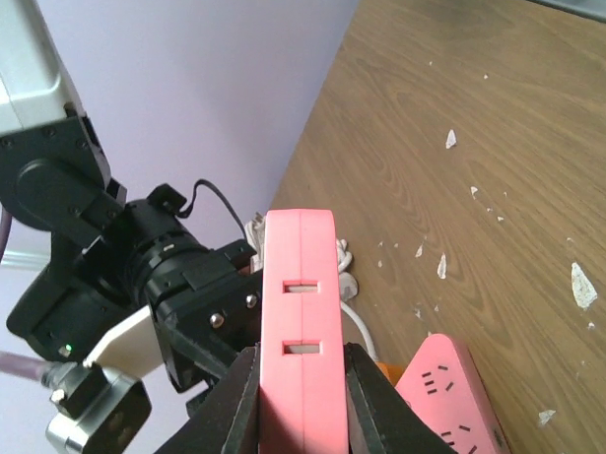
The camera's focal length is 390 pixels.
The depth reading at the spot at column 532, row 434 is 25 centimeters.
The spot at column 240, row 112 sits 70 centimeters from the camera.
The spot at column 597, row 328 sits 23 centimeters from the camera.
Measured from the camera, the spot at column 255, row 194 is 81 centimeters away.
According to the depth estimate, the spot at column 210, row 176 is 76 centimeters from the camera.
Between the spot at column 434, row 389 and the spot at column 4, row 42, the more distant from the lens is the spot at column 434, row 389.
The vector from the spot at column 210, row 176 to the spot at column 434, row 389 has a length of 60 centimeters.
